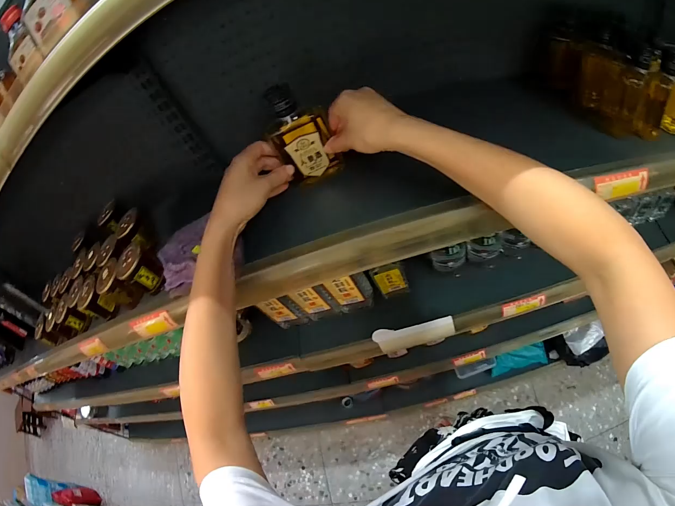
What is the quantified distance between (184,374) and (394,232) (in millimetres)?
268

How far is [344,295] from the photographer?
613mm

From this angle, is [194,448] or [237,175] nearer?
[194,448]

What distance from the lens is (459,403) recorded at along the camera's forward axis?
1220mm

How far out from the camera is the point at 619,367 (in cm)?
16.2

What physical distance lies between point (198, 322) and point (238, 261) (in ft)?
0.380

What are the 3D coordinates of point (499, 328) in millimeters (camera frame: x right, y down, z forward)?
(433, 201, 807)

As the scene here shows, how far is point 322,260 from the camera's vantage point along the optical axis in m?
0.370

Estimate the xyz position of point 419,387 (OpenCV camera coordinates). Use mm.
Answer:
(289, 492, 1117)

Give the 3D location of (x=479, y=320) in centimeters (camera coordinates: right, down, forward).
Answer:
(26.4, 12.5, 57.5)

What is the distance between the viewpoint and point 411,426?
49.64 inches

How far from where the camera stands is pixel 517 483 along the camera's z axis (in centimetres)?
18.3

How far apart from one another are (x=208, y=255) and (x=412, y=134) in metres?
0.228

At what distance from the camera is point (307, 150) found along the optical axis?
39.3 centimetres

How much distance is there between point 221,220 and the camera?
32.9 cm

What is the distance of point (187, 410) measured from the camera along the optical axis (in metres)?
0.284

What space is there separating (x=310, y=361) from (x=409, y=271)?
10.55 inches

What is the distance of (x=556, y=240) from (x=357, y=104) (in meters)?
0.226

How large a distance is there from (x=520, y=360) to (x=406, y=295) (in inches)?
29.33
